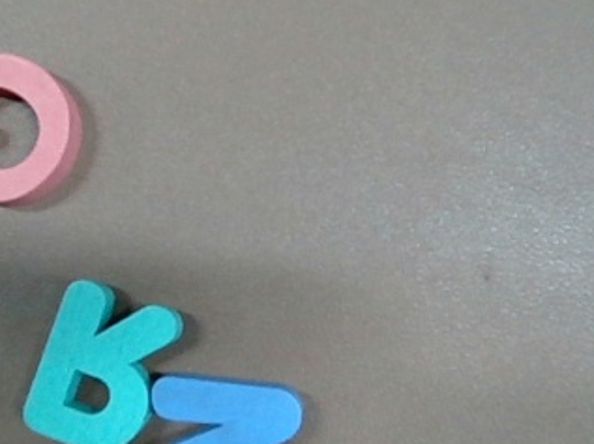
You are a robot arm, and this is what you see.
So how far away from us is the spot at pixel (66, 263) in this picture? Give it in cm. 16.2 cm
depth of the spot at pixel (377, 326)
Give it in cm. 16.0 cm
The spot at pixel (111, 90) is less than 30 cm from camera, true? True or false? True
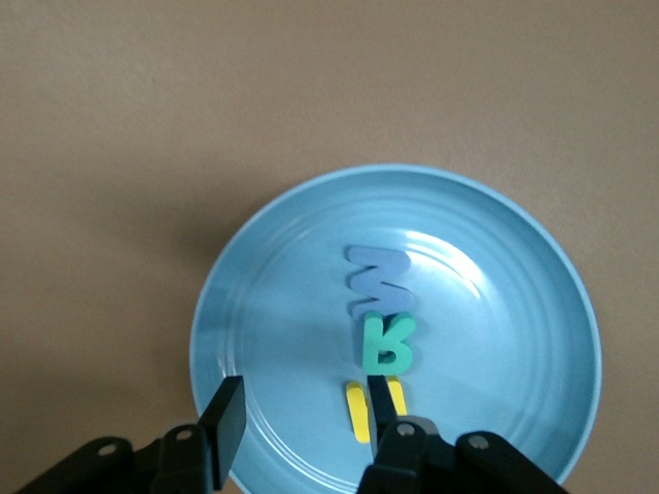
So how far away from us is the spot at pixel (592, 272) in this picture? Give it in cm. 20.3 cm
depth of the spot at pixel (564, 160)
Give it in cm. 19.9 cm
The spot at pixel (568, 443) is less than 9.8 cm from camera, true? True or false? False
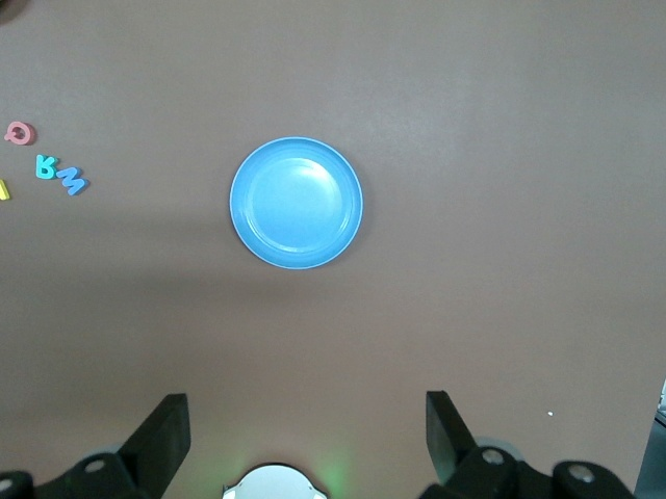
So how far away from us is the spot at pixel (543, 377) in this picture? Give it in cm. 69.5 cm
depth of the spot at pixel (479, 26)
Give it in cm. 57.7 cm
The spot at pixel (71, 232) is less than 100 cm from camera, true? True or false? True
